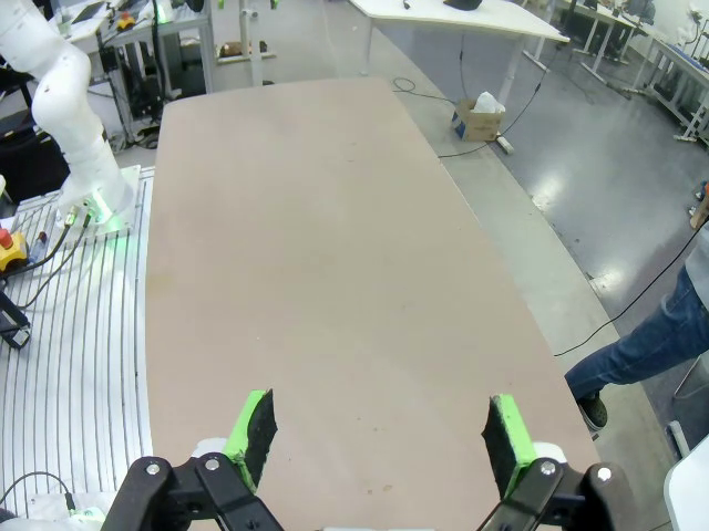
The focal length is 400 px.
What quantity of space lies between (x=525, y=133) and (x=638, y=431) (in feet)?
7.296

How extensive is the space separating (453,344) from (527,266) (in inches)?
59.16

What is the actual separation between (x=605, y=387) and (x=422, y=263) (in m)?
1.412

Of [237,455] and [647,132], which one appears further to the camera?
[647,132]

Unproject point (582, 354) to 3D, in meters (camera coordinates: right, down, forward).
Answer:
(1.047, 0.355, 1.599)

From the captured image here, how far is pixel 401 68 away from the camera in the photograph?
3108mm

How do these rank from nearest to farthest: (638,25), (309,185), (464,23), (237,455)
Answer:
(237,455) → (309,185) → (464,23) → (638,25)

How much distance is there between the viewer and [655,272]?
1.947 meters

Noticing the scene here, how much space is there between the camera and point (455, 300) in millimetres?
617

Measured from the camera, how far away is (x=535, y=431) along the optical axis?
49.3 cm

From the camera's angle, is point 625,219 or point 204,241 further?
point 625,219

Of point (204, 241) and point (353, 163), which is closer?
point (204, 241)

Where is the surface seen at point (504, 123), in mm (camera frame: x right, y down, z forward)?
(1147, -1182, 2738)

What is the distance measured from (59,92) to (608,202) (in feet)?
9.491

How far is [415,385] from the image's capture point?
0.529m

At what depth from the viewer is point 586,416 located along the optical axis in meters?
1.378

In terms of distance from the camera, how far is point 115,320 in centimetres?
69.9

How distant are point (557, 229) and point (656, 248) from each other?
32.26 inches

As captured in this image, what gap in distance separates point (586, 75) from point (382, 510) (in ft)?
16.701

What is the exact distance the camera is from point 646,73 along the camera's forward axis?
4.110 meters

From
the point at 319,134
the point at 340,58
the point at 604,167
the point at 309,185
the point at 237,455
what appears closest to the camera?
the point at 237,455

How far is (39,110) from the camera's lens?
0.525 metres

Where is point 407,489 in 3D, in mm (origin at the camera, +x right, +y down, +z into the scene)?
(65, 265, 445)
